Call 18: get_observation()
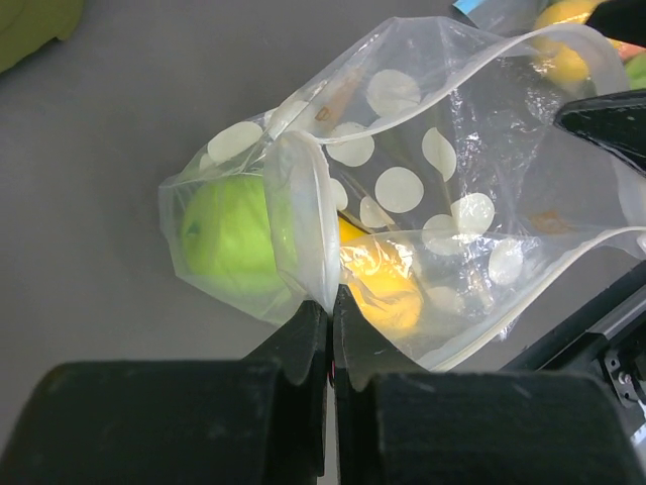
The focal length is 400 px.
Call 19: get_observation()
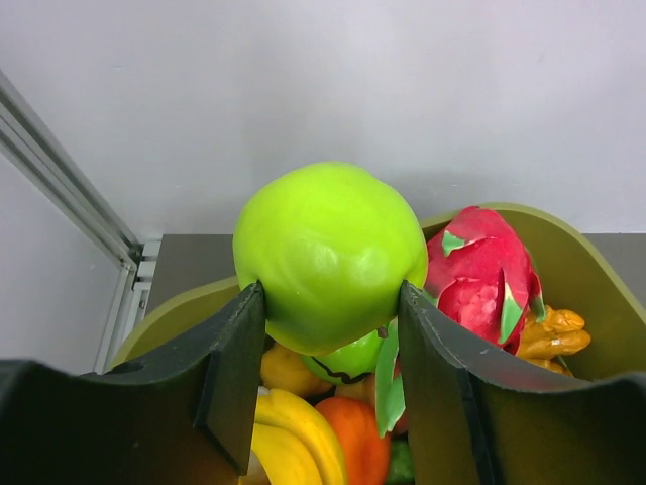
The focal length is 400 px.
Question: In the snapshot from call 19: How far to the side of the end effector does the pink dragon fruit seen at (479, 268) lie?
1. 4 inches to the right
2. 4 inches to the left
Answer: 1. 4 inches to the right

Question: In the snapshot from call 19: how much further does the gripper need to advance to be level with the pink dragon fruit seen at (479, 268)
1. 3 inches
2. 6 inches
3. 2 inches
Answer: 1. 3 inches

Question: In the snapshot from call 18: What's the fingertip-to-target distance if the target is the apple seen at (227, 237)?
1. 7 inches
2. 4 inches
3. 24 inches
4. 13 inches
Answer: 2. 4 inches

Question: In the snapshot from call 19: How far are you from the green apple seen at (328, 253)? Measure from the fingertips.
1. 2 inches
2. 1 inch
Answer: 2. 1 inch

